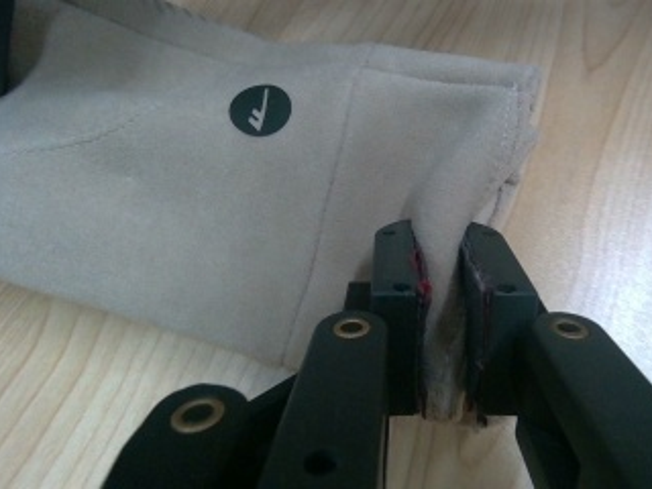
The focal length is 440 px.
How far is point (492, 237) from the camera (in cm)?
9.6
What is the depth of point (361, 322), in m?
0.074
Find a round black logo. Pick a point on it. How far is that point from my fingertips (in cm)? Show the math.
Where the fingertips would meet: at (431, 274), depth ≈ 11.4 cm
Round black logo: at (259, 111), depth ≈ 14.0 cm
Ahead = object depth − fingertip depth = 14.0 − 11.4 = 2.6 cm
Right of the fingertips ≈ -5.2 cm
Down from the fingertips ≈ -5.0 cm
Total distance = √(ahead² + right² + down²) = √(2.6² + (-5.2)² + (-5.0)²) = 7.7 cm
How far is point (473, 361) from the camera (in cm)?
8.2
